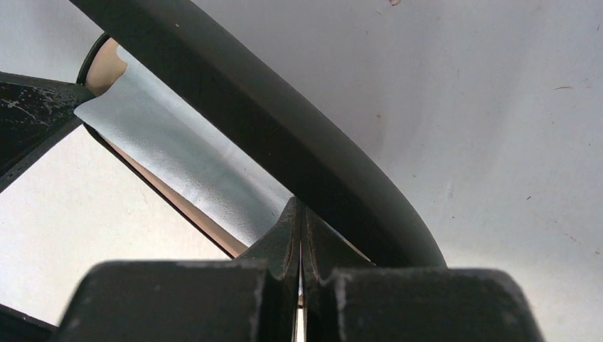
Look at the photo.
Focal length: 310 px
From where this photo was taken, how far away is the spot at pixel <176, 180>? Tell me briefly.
14.2 cm from the camera.
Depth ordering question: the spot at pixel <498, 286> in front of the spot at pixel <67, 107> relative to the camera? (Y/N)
Y
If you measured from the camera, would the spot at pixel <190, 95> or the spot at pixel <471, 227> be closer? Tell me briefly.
The spot at pixel <190, 95>, it seems.
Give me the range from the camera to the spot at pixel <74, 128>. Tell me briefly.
Maybe 13.8 cm.
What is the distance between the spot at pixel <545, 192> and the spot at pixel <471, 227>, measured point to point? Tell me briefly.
3.3 cm
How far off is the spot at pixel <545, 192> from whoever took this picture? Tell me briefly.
Somewhere near 12.8 cm.
